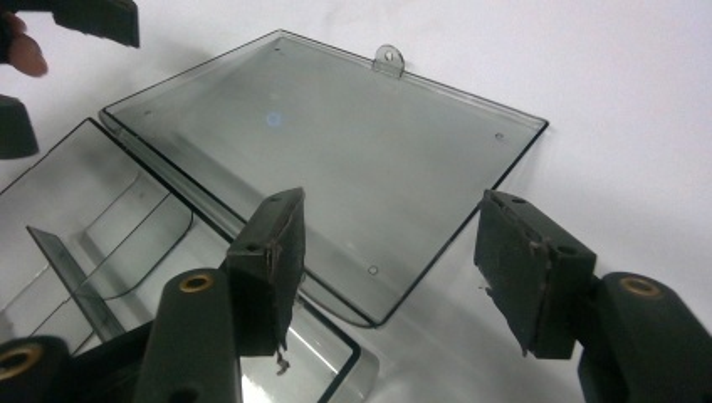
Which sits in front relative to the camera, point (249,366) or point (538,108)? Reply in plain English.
Between point (249,366) and point (538,108), the lens is nearest to point (249,366).
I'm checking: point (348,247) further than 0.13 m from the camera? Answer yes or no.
yes
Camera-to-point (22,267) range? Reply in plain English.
The range from the camera to point (22,267) is 0.206 m.
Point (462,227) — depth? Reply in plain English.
The scene depth at point (462,227) is 0.154 m.
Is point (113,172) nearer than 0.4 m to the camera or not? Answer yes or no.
yes
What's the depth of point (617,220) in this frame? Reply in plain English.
By my estimate, point (617,220) is 0.140 m from the camera.
